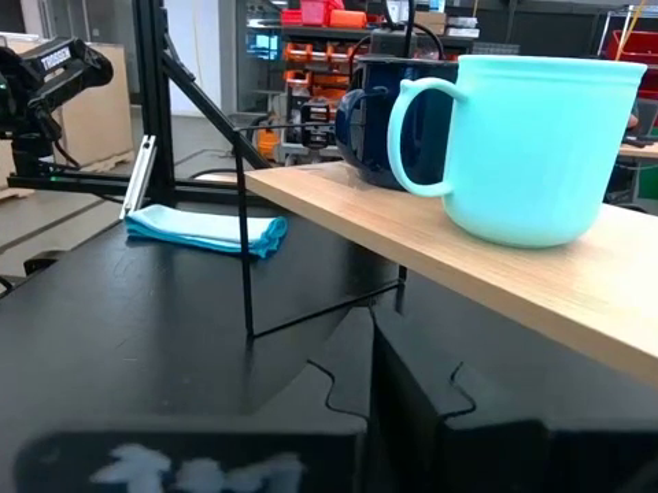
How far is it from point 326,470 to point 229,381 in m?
0.322

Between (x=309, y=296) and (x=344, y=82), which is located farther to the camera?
(x=344, y=82)

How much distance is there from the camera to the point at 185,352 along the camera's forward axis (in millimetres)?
365

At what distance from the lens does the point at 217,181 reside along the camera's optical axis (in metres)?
0.800

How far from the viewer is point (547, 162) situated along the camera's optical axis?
203mm

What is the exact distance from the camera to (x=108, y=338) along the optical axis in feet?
1.224

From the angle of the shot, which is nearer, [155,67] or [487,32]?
[155,67]

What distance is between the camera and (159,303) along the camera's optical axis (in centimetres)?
43.3

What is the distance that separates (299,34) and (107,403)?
6.788 ft

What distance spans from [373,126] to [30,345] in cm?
32.4

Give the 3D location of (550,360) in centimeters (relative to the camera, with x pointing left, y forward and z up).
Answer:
(-19.1, 38.3, -9.9)

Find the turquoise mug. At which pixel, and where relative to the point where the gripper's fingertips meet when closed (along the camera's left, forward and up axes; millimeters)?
[529,137], offset (-81, 92, 68)

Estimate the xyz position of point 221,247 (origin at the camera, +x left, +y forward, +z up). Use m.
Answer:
(0.136, 0.558, -0.001)

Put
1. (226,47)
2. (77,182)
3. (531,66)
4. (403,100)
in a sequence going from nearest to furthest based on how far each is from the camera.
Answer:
(531,66), (403,100), (77,182), (226,47)

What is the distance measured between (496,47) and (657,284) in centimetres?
378.6

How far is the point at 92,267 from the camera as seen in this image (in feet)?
1.622

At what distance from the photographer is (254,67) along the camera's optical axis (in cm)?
505.4

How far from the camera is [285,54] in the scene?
2159 millimetres
